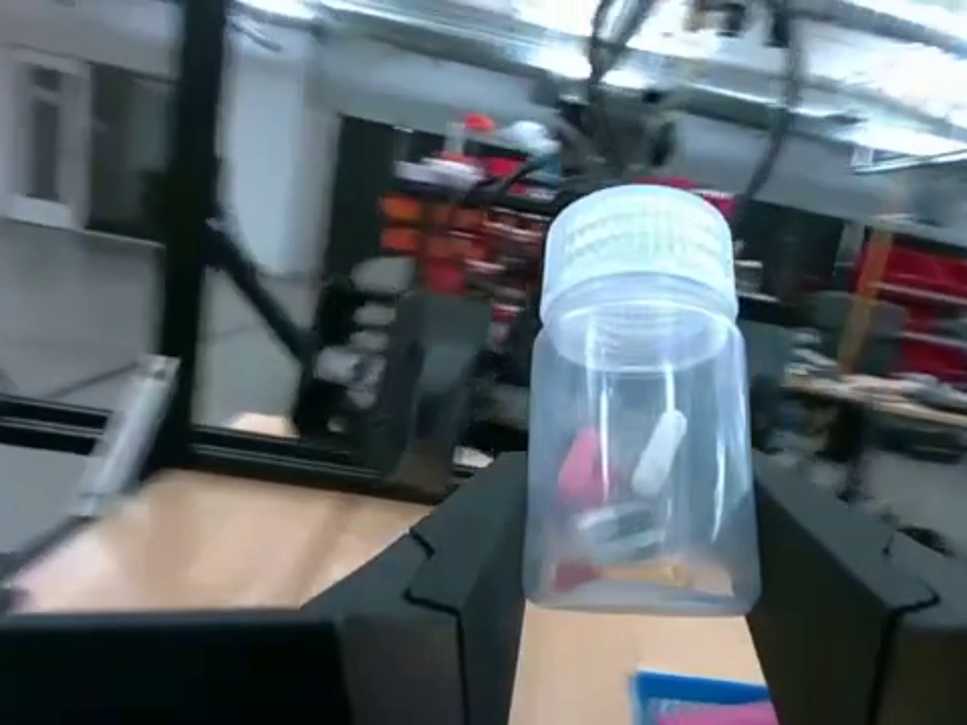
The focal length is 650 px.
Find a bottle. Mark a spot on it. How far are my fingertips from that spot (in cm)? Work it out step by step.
Where the fingertips would meet: pixel (629, 477), depth ≈ 10.9 cm
Bottle: pixel (641, 490), depth ≈ 8.7 cm
Ahead = object depth - fingertip depth = 8.7 - 10.9 = -2.2 cm
Right of the fingertips ≈ 0.0 cm
Down from the fingertips ≈ -0.2 cm
Distance = sqrt(ahead^2 + right^2 + down^2) = sqrt((-2.2)^2 + 0.0^2 + (-0.2)^2) = 2.2 cm
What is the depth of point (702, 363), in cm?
9.5
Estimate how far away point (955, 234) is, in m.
4.332
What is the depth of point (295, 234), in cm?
407.7
